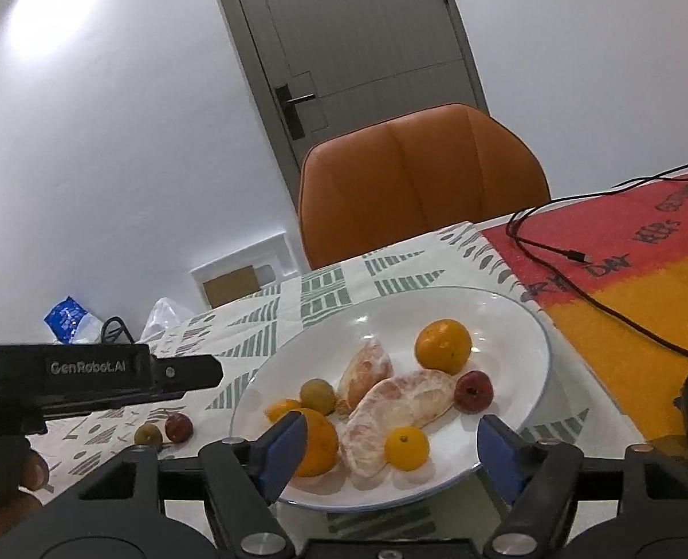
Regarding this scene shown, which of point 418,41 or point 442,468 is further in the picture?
point 418,41

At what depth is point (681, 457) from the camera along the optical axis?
0.154 meters

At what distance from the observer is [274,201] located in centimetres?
175.7

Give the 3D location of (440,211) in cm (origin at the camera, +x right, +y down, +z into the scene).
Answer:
(18.7, -13.6, 82.2)

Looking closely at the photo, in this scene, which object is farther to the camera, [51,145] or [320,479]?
[51,145]

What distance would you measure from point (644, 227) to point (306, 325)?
0.390 metres

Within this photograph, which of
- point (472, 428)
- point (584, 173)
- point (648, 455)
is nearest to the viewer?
point (648, 455)

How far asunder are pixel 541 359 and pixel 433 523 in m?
0.107

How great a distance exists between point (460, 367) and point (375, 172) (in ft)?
1.954

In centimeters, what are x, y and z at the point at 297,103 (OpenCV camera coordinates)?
(-20.0, -71.0, 161.9)

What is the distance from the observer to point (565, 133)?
110.3 centimetres

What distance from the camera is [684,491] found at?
55 millimetres

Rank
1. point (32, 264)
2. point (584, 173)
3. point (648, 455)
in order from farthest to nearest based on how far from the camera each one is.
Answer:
point (32, 264) > point (584, 173) > point (648, 455)

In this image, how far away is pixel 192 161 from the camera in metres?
1.683

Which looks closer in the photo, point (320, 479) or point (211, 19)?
point (320, 479)

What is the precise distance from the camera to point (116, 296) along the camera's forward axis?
6.119 ft

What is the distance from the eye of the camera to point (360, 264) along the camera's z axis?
54.6cm

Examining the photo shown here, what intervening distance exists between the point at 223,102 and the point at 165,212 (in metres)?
0.533

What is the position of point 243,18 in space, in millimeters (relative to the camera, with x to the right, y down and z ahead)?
(-435, -1068, 1480)

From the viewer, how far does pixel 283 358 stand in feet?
1.069

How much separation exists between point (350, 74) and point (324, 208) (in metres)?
1.081

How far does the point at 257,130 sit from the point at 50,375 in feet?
5.498

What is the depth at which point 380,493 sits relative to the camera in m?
0.195
